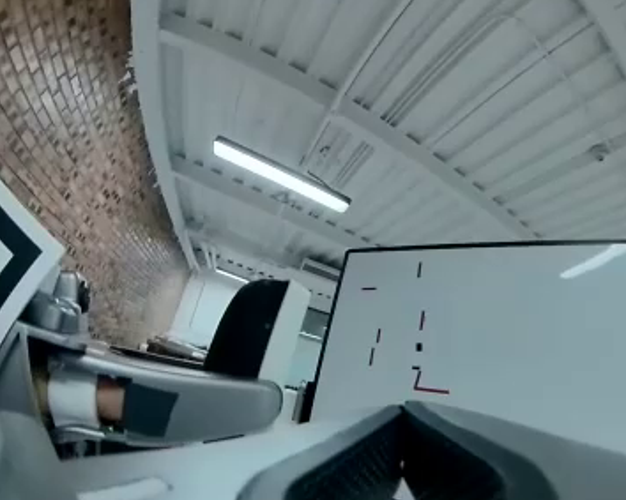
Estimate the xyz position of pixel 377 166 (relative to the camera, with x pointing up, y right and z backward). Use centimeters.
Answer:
(74.7, 54.2, -228.6)

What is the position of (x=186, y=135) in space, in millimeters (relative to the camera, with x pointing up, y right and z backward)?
(1164, -1343, -2734)

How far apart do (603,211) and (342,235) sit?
2976 mm

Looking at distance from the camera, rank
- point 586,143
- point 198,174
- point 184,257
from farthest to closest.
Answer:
point 184,257 > point 198,174 > point 586,143

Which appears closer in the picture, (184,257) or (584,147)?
(584,147)

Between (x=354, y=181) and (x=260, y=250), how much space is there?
7.706 feet

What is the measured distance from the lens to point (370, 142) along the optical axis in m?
1.860

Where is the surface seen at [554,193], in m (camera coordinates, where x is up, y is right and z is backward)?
(0.557, 2.037, -1.676)

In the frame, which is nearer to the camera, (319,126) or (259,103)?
(319,126)

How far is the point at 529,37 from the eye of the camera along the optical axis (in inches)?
36.33

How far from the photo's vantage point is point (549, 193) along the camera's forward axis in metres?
1.702

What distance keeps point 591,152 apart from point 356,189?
2121mm

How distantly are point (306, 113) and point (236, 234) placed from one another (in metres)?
2.751

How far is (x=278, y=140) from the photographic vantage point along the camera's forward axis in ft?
7.972

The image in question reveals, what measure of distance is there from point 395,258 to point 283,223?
273.3cm

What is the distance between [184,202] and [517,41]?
164.82 inches

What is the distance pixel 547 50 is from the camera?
91.4 centimetres

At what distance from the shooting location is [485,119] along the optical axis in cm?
148.0

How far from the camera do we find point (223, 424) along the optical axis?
4.32 inches

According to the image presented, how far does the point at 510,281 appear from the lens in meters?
0.686

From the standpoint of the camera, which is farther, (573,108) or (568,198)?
(568,198)

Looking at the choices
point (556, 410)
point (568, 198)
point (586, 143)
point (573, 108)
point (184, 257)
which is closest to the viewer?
point (556, 410)

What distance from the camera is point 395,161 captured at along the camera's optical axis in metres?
2.153
